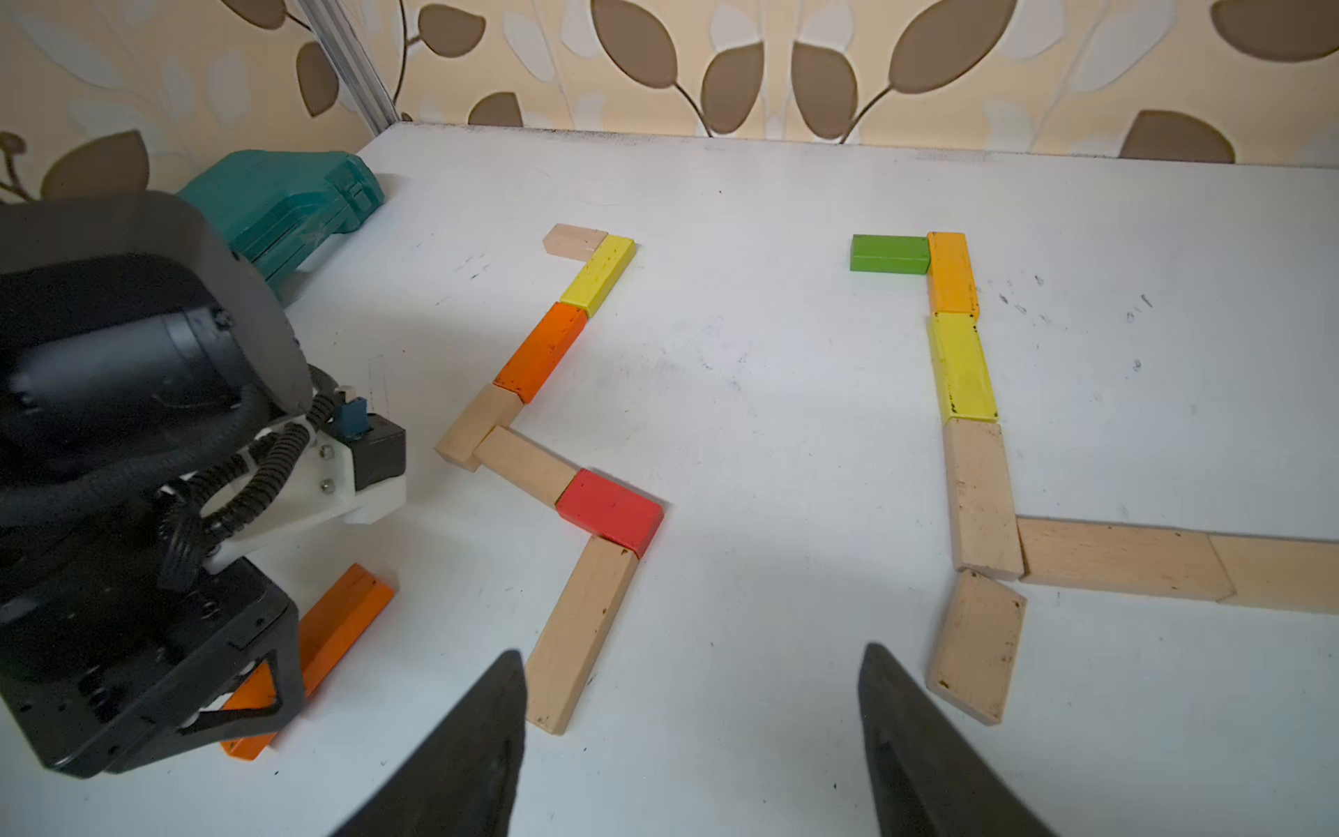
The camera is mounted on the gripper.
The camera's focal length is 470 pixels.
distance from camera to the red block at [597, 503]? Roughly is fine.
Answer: 30cm
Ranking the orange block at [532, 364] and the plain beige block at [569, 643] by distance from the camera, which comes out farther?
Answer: The orange block
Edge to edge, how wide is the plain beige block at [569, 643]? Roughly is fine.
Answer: 3cm
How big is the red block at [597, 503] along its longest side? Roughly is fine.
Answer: 6cm
